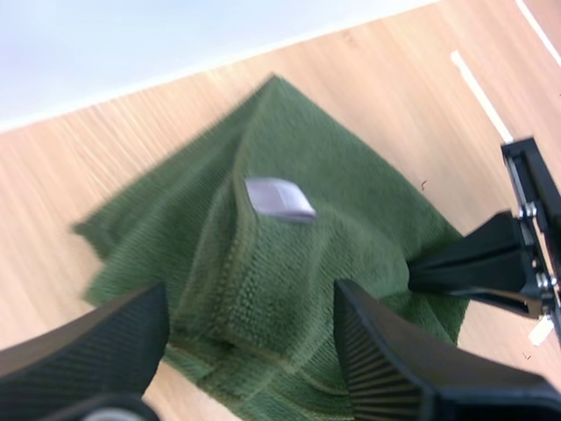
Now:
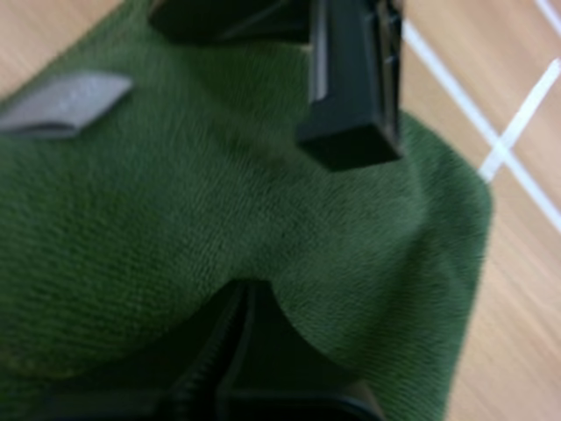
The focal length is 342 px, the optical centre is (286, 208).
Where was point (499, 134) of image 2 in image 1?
out of view
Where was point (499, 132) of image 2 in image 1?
out of view
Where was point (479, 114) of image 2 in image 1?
out of view
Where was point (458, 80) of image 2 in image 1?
out of view
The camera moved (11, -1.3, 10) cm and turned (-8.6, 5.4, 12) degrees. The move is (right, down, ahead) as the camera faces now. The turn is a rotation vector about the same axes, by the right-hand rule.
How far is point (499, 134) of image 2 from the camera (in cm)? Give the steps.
Match in image 1: out of view, so can't triangulate
Depth ≈ 25.4 cm
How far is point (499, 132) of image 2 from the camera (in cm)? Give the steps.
Match in image 1: out of view, so can't triangulate
Depth ≈ 25.6 cm
